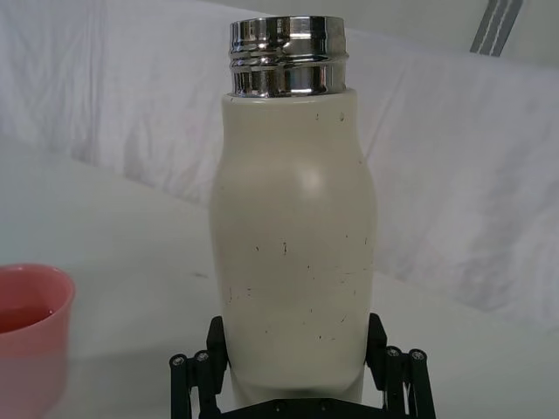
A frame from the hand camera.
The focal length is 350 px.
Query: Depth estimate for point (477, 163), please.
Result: approximately 0.468 meters
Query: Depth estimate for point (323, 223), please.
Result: approximately 0.112 meters
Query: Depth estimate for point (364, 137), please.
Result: approximately 0.507 meters
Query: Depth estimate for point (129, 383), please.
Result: approximately 0.259 meters
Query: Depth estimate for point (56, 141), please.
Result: approximately 0.724 meters
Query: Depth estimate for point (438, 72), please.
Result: approximately 0.453 meters
